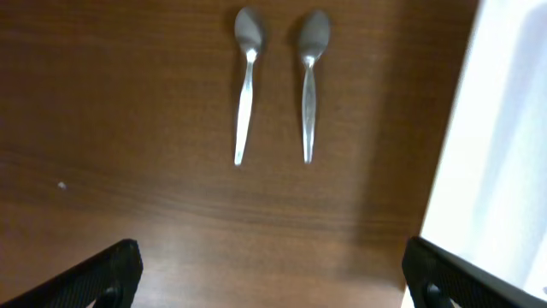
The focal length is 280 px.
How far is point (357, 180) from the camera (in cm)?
26.4
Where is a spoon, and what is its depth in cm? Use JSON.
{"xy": [314, 34], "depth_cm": 23.3}
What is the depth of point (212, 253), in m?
0.298
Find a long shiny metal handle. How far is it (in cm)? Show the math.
Pixel: (308, 95)
Edge pixels: (308, 65), (308, 162)
Span in pixels = 162 − 65 = 97 px
Real span ≈ 8.8 cm
Depth = focal length × real span ÷ span in pixels = 280 × 8.8 ÷ 97 = 25.4 cm
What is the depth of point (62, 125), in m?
0.282
